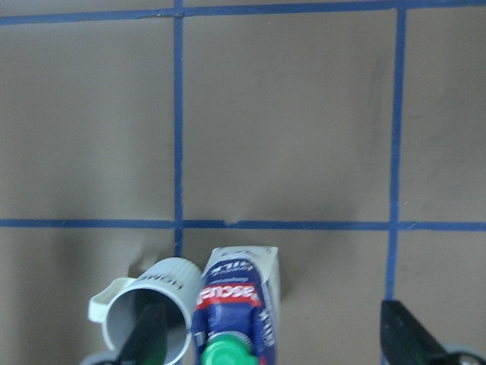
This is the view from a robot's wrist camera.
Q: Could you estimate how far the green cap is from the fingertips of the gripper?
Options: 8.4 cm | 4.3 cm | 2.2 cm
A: 8.4 cm
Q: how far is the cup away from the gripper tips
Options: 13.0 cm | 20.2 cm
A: 20.2 cm
